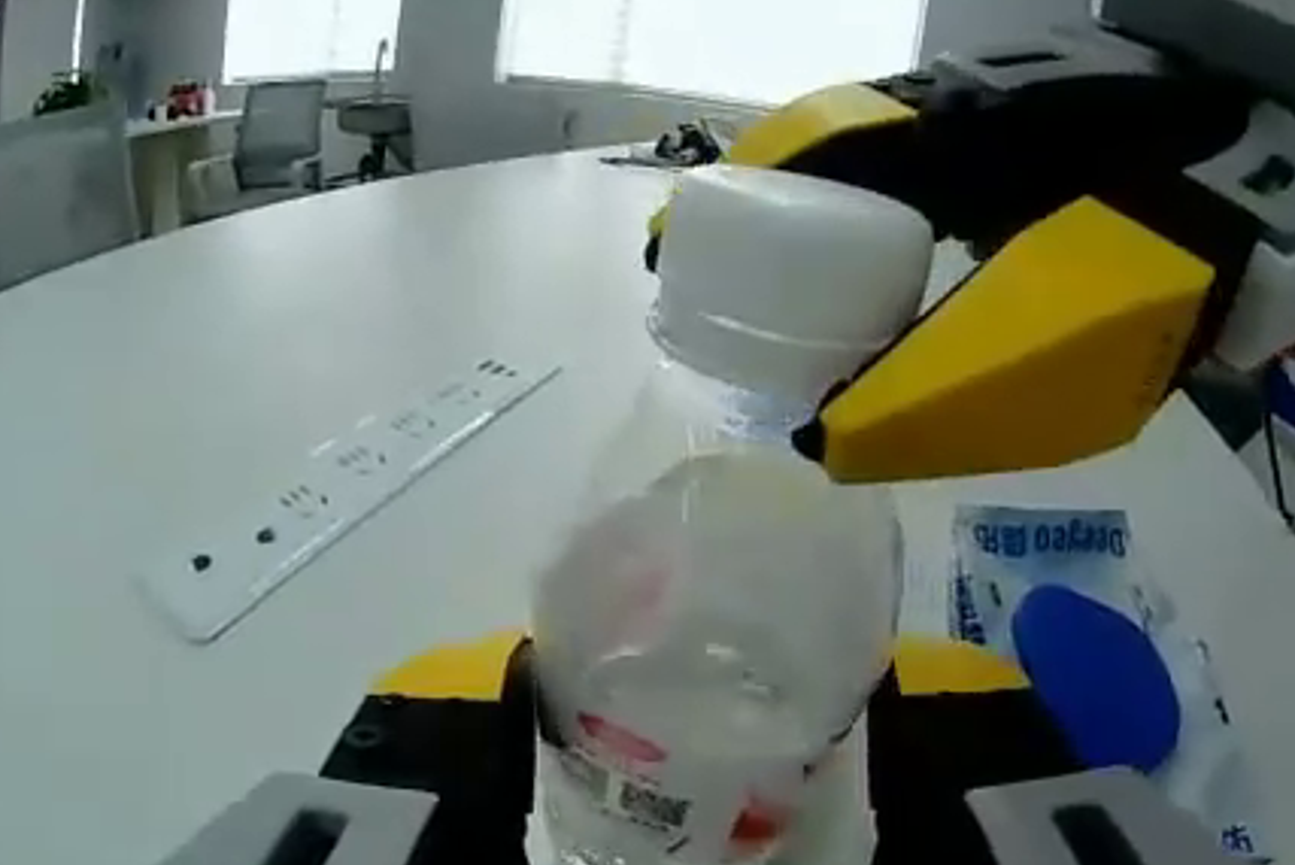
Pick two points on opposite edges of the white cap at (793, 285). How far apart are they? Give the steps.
True size ≈ 3.0 cm
Opposite edges: (658, 252), (914, 316)
Apparent size = sqrt((914 - 658)^2 + (316 - 252)^2) = 264 px
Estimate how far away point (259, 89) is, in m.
2.209
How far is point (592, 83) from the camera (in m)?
2.433
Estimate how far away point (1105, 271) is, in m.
0.062
